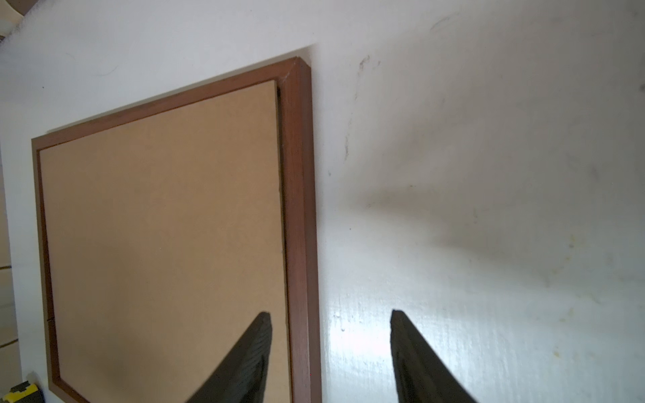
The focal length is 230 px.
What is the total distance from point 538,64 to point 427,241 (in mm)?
94

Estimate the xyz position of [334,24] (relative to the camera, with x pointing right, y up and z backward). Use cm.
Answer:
(0.3, 10.2, -14.3)

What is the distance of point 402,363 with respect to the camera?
86 millimetres

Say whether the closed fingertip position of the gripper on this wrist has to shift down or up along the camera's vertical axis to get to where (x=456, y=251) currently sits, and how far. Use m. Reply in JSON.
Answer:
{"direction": "up", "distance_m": 0.023}

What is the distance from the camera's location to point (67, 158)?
0.887 feet

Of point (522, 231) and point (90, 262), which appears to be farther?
point (90, 262)

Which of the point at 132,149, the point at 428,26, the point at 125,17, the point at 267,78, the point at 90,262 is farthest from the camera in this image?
the point at 90,262

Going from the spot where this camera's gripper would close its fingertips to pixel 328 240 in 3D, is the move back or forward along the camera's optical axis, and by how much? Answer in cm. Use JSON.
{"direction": "forward", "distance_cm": 5.5}

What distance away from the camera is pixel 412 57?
4.93 inches

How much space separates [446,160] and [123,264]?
30.8cm

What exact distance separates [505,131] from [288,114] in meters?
0.119

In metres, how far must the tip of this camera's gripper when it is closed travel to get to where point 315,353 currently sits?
0.075

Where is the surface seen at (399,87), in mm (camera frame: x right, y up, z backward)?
(39, 58, -128)

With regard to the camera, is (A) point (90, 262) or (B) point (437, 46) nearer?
(B) point (437, 46)

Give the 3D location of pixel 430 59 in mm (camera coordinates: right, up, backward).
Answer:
(54, 69, -122)

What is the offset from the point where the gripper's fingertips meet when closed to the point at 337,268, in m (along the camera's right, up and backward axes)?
(0.006, 0.007, -0.052)

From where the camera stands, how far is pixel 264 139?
0.151 m

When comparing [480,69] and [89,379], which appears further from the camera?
[89,379]

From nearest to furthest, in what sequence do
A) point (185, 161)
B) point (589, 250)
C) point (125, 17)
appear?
point (589, 250) < point (185, 161) < point (125, 17)

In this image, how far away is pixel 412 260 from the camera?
0.420 feet

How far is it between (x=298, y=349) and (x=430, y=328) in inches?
3.34

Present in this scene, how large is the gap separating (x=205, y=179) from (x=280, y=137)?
0.074 m

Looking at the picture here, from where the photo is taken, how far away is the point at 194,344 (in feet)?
0.630

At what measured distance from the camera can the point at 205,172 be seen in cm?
17.5

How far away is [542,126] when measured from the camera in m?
0.104

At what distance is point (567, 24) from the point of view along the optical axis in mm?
99

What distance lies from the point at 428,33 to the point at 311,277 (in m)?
0.150
